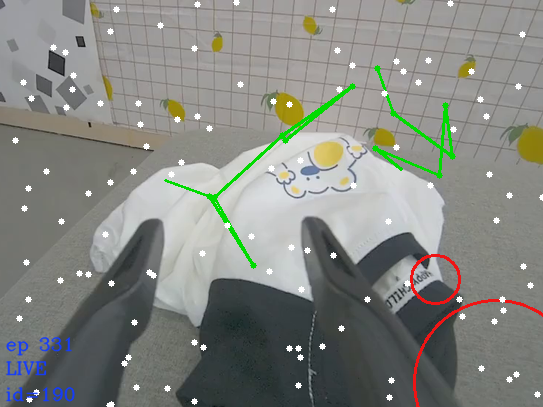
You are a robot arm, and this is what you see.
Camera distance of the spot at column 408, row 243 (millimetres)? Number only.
221
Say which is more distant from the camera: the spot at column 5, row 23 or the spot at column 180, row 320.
spot at column 5, row 23
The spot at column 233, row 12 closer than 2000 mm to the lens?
yes
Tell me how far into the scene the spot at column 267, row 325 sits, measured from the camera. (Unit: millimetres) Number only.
190
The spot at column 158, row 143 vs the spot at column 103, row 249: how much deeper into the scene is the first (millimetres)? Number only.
880
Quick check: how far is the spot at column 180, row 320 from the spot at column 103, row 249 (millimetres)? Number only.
91
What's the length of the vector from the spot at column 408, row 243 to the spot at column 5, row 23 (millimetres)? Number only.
1353
